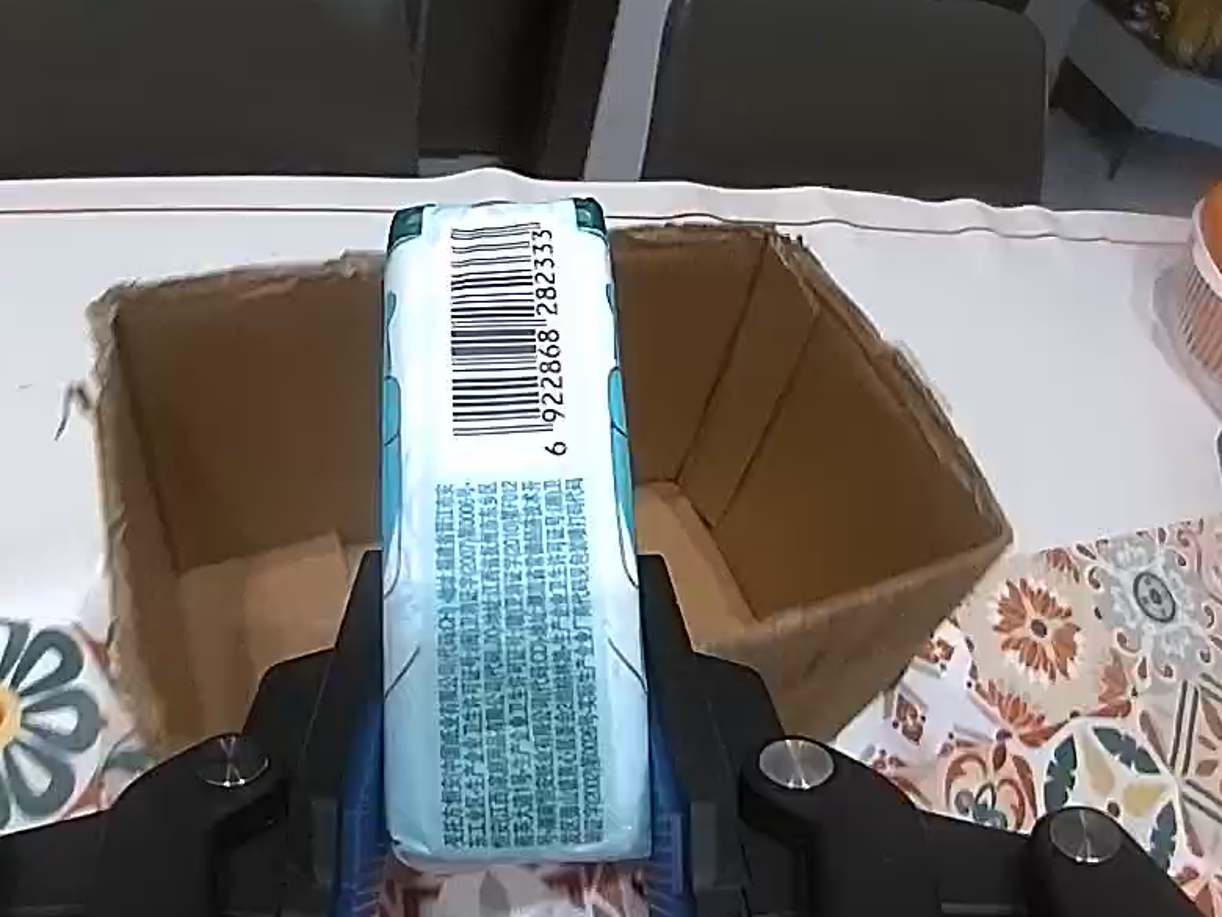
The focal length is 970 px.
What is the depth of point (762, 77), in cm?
64.7
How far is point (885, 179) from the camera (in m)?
0.694
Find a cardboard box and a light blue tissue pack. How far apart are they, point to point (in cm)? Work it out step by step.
Cardboard box: at (813, 502), depth ~ 33.9 cm
Light blue tissue pack: at (517, 735), depth ~ 8.5 cm
Offset in the image plane ~ 11.3 cm
Depth offset = 33.9 - 8.5 = 25.4 cm
Distance = sqrt(offset in the image plane**2 + depth offset**2) = sqrt(11.3**2 + 25.4**2) = 27.8 cm
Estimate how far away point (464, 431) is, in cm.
9.8
